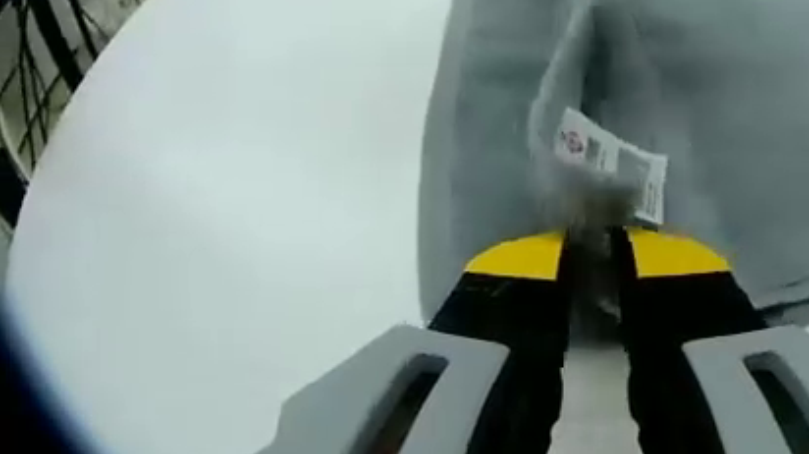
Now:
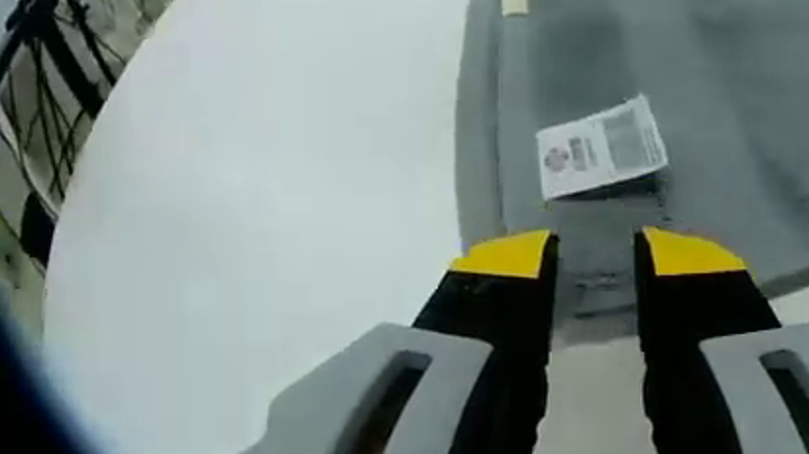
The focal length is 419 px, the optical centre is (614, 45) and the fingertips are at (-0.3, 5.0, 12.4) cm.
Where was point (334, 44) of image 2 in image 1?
[312, 52]
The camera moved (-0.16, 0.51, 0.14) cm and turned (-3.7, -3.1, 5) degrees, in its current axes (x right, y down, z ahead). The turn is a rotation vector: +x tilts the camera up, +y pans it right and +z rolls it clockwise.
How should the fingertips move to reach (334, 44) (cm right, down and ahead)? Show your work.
Same point in image 1: (312, 52)
Lens distortion: too large to triangulate
Depth by eye: about 21.2 cm
Right of the camera: about -16.9 cm
Down from the camera: about -0.1 cm
Offset = (right, down, depth) - fingertips = (-16.9, -0.1, 21.2) - (-0.3, 5.0, 12.4) = (-16.6, -5.1, 8.8) cm
If I closed now, would that point be between the fingertips? no
